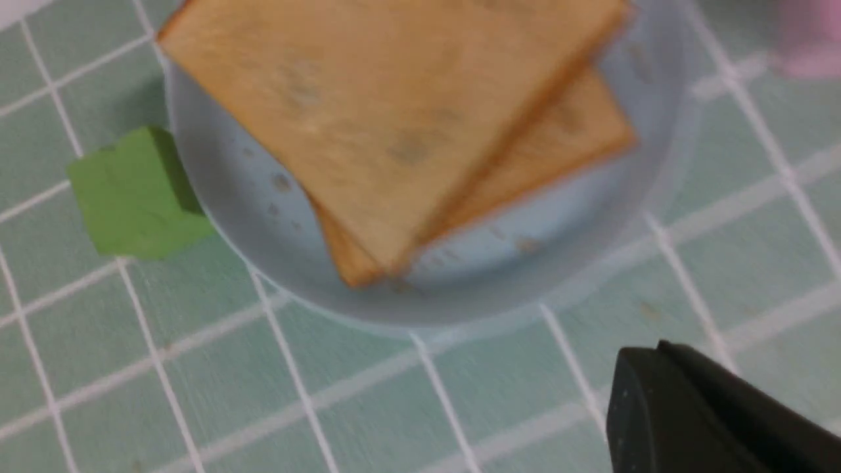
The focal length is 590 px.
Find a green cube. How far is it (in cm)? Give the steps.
Pixel: (131, 190)
Edge pixels: (111, 145), (163, 258)
Size in the image = √((163 − 111)² + (258 − 145)²) = 124 px
Real size ≈ 4.7 cm
Distance from the camera = focal length × real size / size in the image = 590 × 4.7 / 124 = 22.4 cm
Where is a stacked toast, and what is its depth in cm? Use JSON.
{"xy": [395, 99], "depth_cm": 19.8}
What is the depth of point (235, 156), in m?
0.229
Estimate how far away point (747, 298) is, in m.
0.208
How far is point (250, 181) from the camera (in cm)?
22.8
